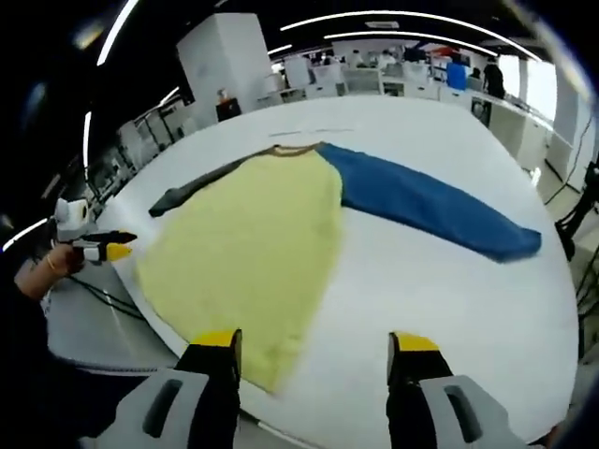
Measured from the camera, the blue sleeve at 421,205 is 23 cm away.
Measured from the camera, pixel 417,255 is 19 cm away.
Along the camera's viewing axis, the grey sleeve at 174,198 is 42 cm out.
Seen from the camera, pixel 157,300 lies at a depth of 22 cm.
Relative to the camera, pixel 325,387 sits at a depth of 13 cm.
